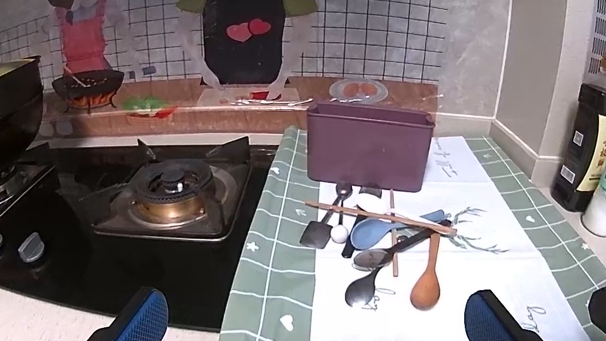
> Would cropping away the right half of the photo leave the wooden spoon @ 426,293 in it?
no
> In image coordinates where y increases downward, which object has the bigger y value: the blue spoon @ 369,231 or the wooden spoon @ 426,293?
the wooden spoon
